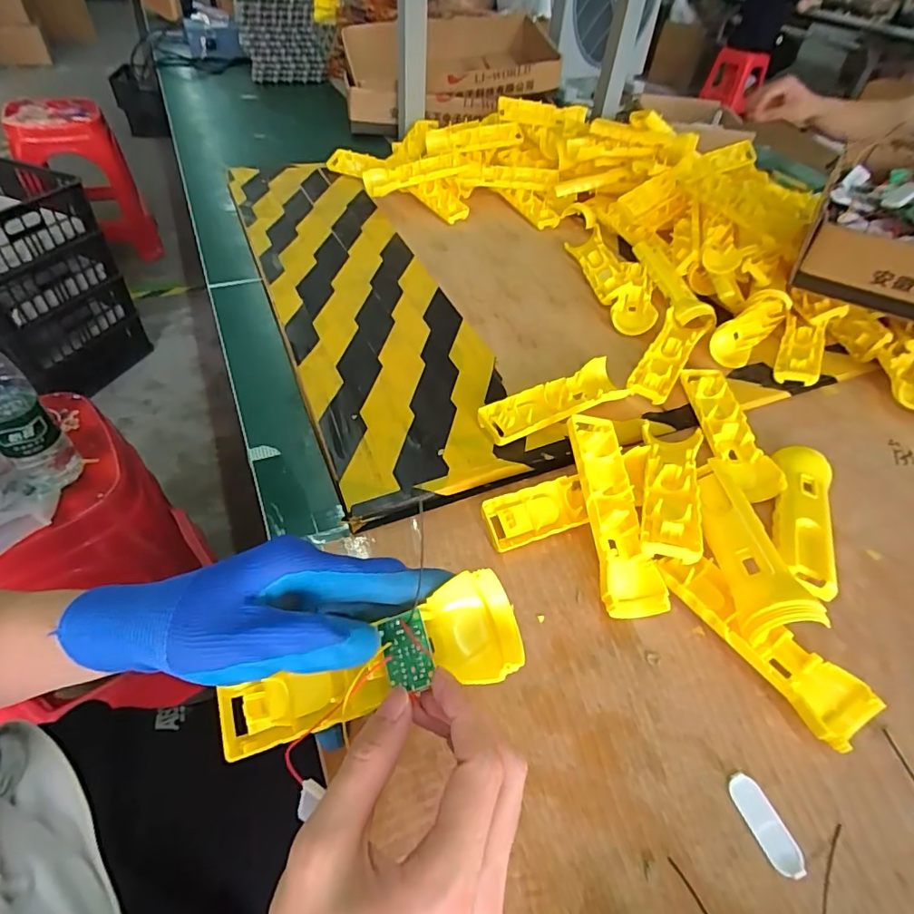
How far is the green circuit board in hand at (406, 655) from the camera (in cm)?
24.9
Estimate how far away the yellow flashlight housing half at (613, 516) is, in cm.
40.0
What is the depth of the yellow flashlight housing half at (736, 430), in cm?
50.0
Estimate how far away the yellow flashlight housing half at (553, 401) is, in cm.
50.0
